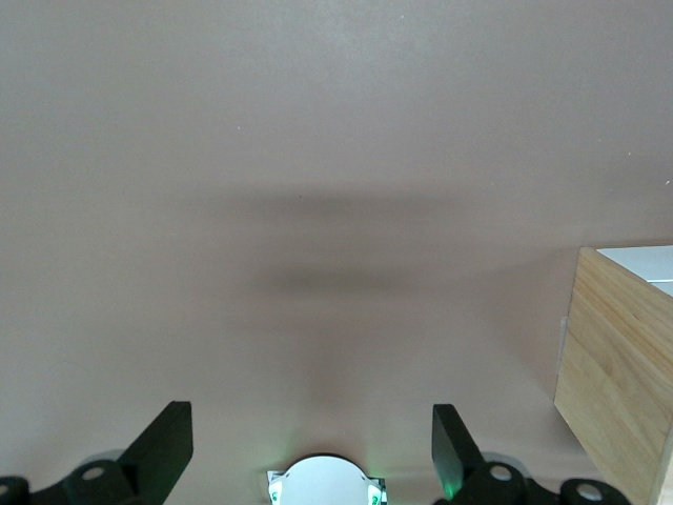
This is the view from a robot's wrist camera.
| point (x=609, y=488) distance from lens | 9.5 centimeters |
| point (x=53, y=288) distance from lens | 55.4 centimeters |
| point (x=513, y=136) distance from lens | 47.4 centimeters |
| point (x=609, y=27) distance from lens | 43.2 centimeters |
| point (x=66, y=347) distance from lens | 58.9 centimeters |
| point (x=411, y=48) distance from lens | 44.1 centimeters |
